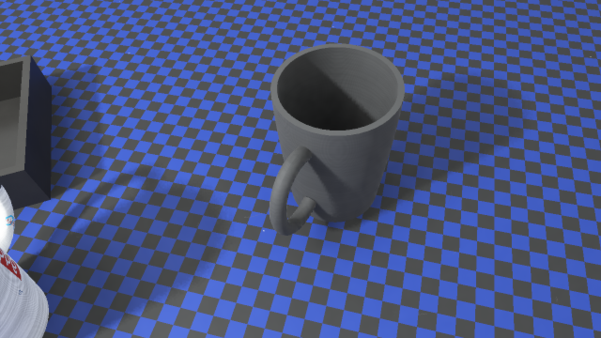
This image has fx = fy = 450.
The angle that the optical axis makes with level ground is 53 deg.
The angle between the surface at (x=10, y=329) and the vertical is 4 deg.
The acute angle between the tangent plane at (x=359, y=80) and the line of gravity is 2 deg.
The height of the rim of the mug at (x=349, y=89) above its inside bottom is 3.9 inches.
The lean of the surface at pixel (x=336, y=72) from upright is 2 deg.
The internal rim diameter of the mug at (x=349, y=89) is 2.8 inches.
